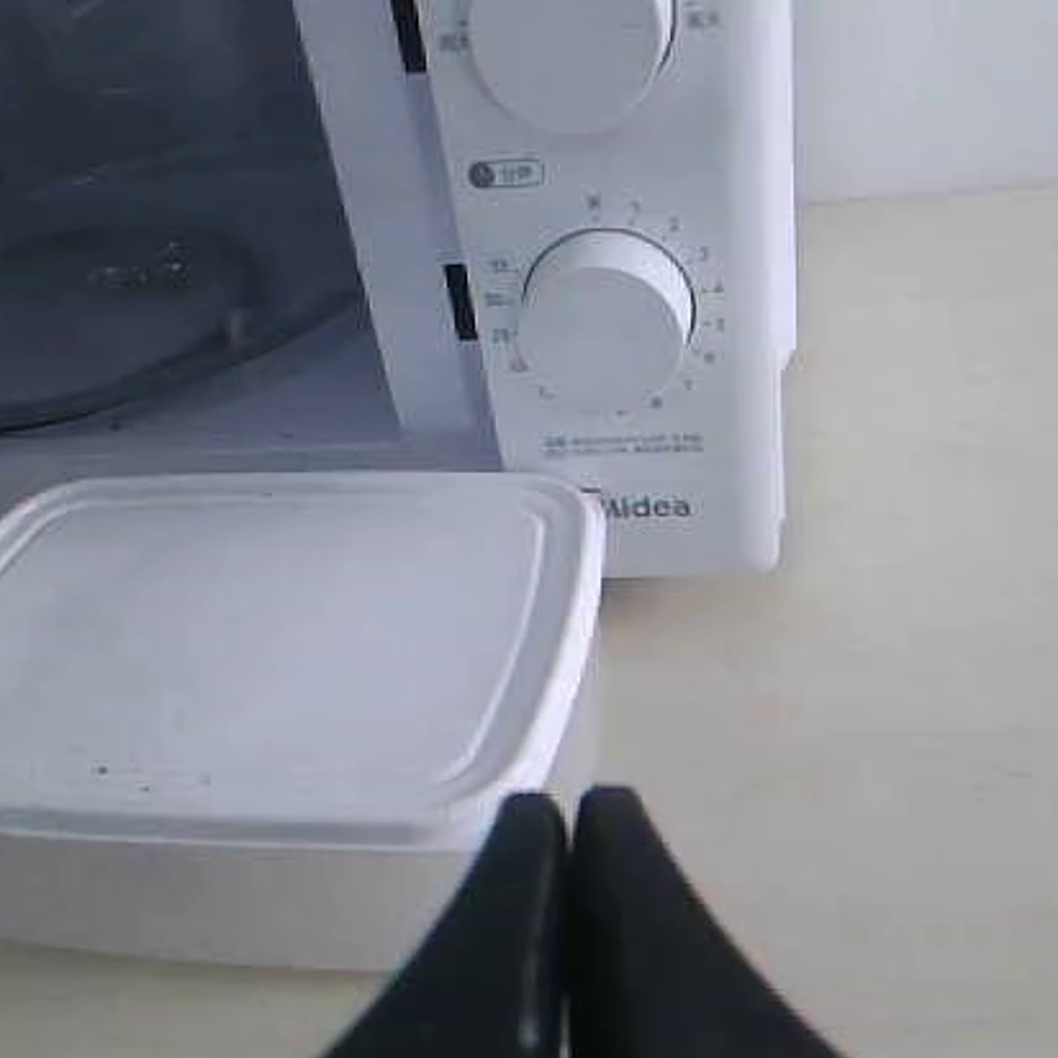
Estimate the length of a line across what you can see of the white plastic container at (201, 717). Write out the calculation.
True span ≈ 14.0 cm
Edges: (189, 959), (209, 476)
Span in pixels = sqrt((209 - 189)^2 + (959 - 476)^2) = 483 px
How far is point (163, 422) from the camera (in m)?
0.442
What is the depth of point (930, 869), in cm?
31.6
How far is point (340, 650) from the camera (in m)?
0.317
